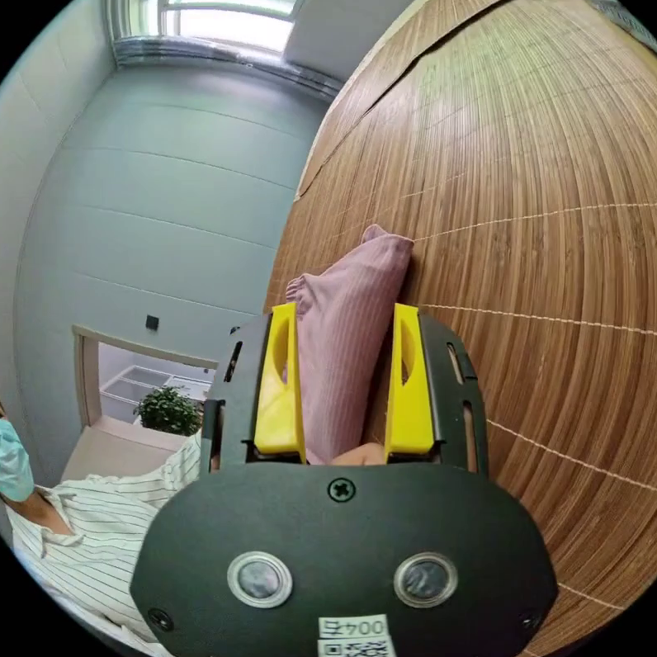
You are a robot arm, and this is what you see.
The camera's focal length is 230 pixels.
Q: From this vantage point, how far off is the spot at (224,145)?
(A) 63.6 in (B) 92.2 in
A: (A)
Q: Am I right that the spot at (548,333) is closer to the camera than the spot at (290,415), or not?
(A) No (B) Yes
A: (A)
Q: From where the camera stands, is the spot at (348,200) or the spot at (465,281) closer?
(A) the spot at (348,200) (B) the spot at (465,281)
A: (B)
